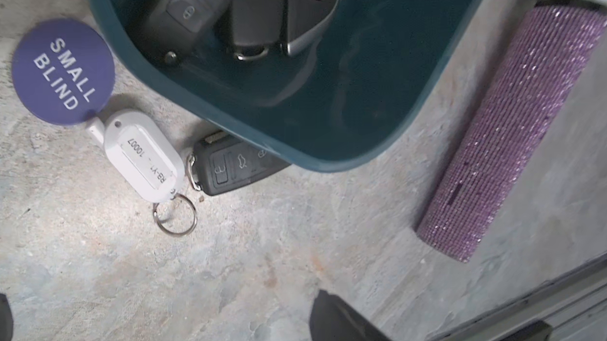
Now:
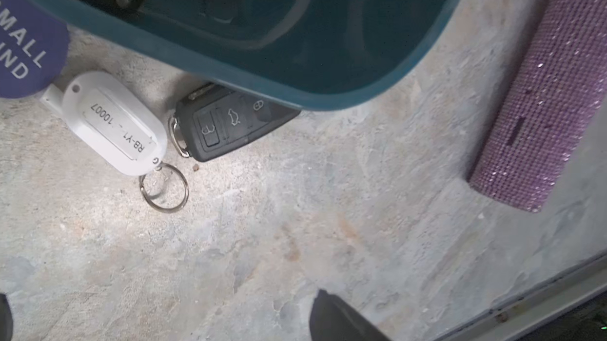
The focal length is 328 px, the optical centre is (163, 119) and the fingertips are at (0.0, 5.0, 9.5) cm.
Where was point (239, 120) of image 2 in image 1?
[246, 164]
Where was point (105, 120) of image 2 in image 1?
[138, 152]
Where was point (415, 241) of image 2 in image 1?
[370, 278]
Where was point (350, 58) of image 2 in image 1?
[335, 128]
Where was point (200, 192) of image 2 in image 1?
[202, 221]
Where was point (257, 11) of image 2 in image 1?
[268, 76]
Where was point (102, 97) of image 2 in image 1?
[137, 133]
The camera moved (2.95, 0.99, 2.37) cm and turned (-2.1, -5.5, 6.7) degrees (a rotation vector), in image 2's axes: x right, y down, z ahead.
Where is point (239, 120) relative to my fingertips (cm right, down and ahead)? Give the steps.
In image 1: (246, 164)
Lens distortion: small
With the camera's turn undone = (246, 164) rotated by (2.1, 5.5, -6.7) degrees = (284, 141)
Disparity in x = 284 - 239 = 45 px
Pixels from centre = 284 - 163 = 121 px
Depth = (focal length * move right - pixels from centre * move ahead) / disparity = (328 * 2.95 - 121 * 2.37) / 45 = (967.6 - 286.77) / 45 = 680.83 / 45 = 15.1 cm
Right of the camera = (x - centre x) * depth / focal length = (239 - 163) * 15.1 / 328 = 3.5 cm
Down from the camera = (y - centre y) * depth / focal length = (120 - 119) * 15.1 / 328 = 0.0 cm
From the fingertips = (right, down, depth) - fingertips = (3.5, 0.0, 15.1) - (0.0, 5.0, 9.5) = (3.5, -5.0, 5.6) cm
Between the fingers? no
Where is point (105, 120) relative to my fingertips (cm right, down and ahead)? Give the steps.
In image 1: (138, 152)
Lens distortion: small
With the camera's turn undone = (138, 152) rotated by (2.1, 5.5, -6.7) degrees = (173, 141)
Disparity in x = 173 - 105 = 68 px
Pixels from centre = 173 - 163 = 10 px
Depth = (focal length * move right - pixels from centre * move ahead) / disparity = (328 * 2.95 - 10 * 2.37) / 68 = (967.6 - 23.7) / 68 = 943.9 / 68 = 13.9 cm
Right of the camera = (x - centre x) * depth / focal length = (105 - 163) * 13.9 / 328 = -2.5 cm
Down from the camera = (y - centre y) * depth / focal length = (120 - 119) * 13.9 / 328 = 0.0 cm
From the fingertips = (right, down, depth) - fingertips = (-2.5, 0.0, 13.9) - (0.0, 5.0, 9.5) = (-2.5, -5.0, 4.4) cm
Between the fingers? no
